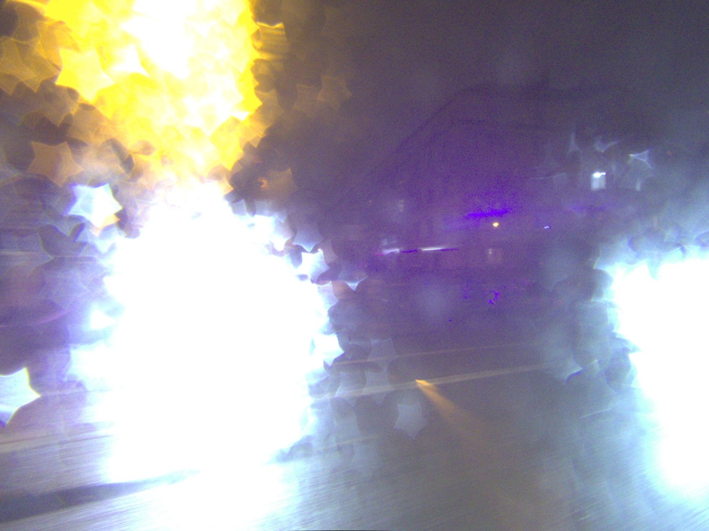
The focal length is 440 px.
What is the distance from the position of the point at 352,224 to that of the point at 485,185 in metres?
22.9

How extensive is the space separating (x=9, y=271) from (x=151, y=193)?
16148mm

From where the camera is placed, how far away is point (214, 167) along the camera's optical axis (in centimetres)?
2558

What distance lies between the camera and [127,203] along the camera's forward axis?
22.7m

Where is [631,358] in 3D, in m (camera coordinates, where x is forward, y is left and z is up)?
(7.49, -4.69, -1.51)

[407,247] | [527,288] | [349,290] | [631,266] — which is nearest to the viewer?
[349,290]

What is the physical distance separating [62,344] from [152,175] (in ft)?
56.1

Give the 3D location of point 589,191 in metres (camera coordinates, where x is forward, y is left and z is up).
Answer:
(37.08, -19.66, 5.98)

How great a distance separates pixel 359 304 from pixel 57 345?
36.5 ft

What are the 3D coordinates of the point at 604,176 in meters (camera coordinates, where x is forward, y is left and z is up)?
(35.98, -20.31, 6.98)

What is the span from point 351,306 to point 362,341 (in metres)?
8.42

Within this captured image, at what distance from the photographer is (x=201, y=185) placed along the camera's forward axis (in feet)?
78.4

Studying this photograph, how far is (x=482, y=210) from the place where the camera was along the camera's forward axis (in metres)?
36.3

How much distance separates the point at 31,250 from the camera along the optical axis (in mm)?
9878

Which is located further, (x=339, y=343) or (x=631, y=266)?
(x=631, y=266)

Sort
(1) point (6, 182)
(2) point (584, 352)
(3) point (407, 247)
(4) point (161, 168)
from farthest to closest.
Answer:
(3) point (407, 247) > (4) point (161, 168) > (1) point (6, 182) > (2) point (584, 352)

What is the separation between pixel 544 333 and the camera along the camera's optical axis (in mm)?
11112

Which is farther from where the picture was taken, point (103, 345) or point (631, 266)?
point (631, 266)

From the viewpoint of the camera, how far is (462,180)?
1413 inches

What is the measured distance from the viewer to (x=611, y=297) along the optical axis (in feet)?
61.1

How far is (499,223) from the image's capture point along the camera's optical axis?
36890 millimetres

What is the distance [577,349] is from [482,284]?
8613mm

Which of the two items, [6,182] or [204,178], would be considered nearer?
[6,182]
